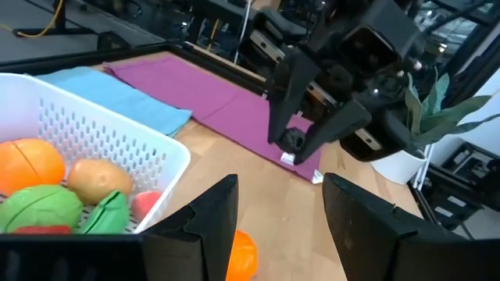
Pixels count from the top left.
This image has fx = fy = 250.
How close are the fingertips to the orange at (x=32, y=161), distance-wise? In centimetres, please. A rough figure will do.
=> Something like 22 cm.
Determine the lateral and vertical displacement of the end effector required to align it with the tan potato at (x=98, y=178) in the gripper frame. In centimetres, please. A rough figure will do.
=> Shift 16 cm left and 6 cm down.
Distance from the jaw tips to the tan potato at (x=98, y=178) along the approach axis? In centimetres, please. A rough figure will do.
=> That'd be 11 cm.
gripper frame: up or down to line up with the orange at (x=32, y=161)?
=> You'd move down.
